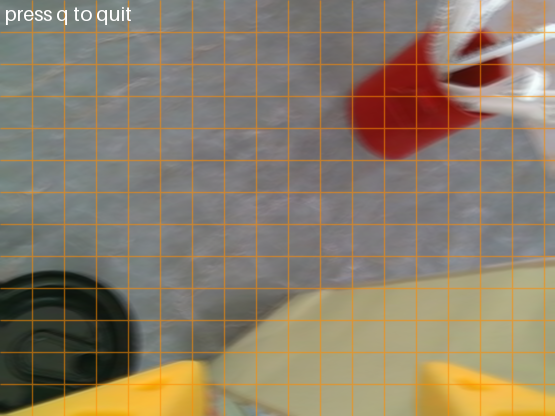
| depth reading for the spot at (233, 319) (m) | 0.356 |
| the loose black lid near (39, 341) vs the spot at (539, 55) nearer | loose black lid near (39, 341) |
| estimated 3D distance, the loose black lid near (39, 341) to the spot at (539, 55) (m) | 0.649 |
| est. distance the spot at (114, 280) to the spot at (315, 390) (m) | 0.186 |
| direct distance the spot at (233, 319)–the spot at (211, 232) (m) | 0.071 |
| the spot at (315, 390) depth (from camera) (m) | 0.199 |
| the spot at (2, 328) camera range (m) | 0.258 |
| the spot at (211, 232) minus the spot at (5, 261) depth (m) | 0.063 |
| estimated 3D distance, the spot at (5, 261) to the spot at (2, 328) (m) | 0.060 |
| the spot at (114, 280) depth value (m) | 0.327 |
